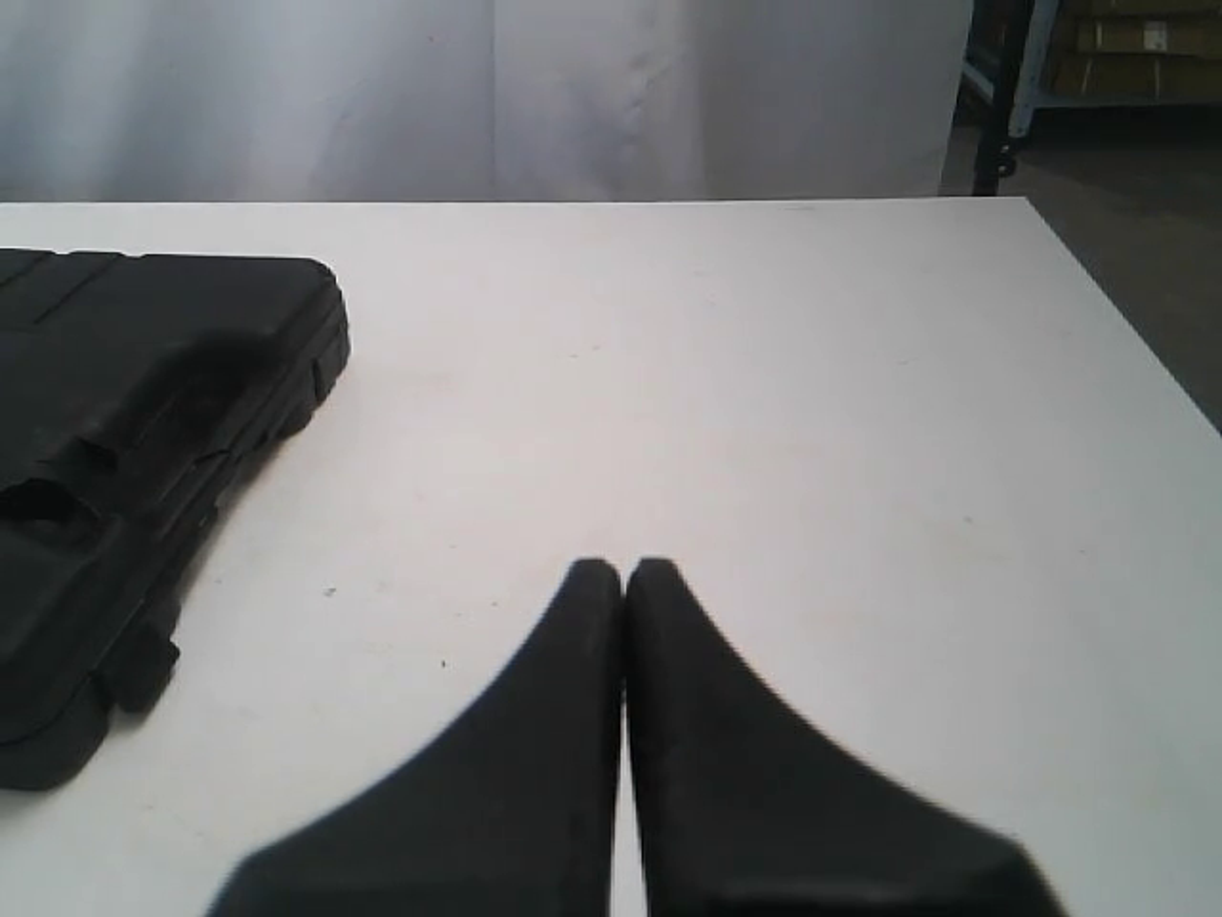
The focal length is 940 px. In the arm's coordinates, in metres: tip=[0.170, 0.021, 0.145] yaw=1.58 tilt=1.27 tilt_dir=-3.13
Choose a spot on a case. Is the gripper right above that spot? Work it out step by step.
Case: at (134, 459)
Spot straight below the gripper: below the image
Error right in the image ≈ -0.186 m
Error up in the image ≈ 0.211 m
Image right, in the arm's axes = (cos(yaw), sin(yaw)) = (cos(1.58), sin(1.58)) = (-0.009, 1.000)
Image up, in the arm's axes = (-sin(yaw), cos(yaw)) = (-1.000, -0.009)
Move = error right × image right + error up × image up = -0.186 × (-0.009, 1.000) + 0.211 × (-1.000, -0.009) = (-0.209, -0.188) m
Goal = tip + move = (0.170, 0.021) + (-0.209, -0.188) = (-0.039, -0.167) m
Distance to move = √((-0.209)² + (-0.188)²) = 0.281 m
Lined up (within 0.02 m)? 0.281 ≥ 0.02, so no
